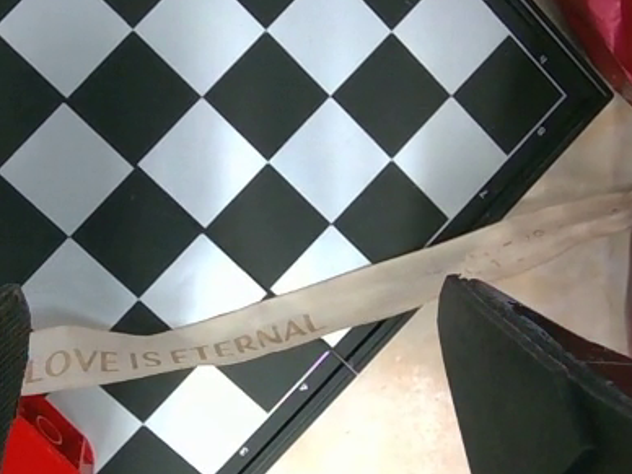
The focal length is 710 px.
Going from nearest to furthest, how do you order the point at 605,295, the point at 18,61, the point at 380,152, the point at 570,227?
the point at 18,61 < the point at 380,152 < the point at 570,227 < the point at 605,295

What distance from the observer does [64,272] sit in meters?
0.257

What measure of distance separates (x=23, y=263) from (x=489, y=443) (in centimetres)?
18.9

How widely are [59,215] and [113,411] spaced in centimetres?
7.9

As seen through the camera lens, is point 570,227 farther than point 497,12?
Yes

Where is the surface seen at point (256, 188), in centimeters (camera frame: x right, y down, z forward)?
(-2.4, -1.9, 27.2)

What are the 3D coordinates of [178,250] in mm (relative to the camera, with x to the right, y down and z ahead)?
(-53, 5, 267)

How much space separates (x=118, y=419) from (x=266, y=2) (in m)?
0.170

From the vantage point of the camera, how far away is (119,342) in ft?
0.870

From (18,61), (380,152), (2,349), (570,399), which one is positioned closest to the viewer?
(570,399)

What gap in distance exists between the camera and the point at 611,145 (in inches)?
12.60

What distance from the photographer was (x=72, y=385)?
0.260 meters

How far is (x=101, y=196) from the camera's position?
257 millimetres

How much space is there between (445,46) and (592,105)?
6.9 centimetres

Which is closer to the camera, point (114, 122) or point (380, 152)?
point (114, 122)

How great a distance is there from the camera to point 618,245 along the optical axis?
337 millimetres

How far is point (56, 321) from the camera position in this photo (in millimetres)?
259

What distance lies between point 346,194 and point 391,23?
0.069 m

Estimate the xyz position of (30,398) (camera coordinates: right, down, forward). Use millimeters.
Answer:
(-107, 60, 255)

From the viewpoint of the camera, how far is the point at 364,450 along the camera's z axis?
1.054ft

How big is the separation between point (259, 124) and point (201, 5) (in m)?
0.050

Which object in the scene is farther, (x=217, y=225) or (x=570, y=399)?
(x=217, y=225)

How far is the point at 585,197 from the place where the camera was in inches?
12.75
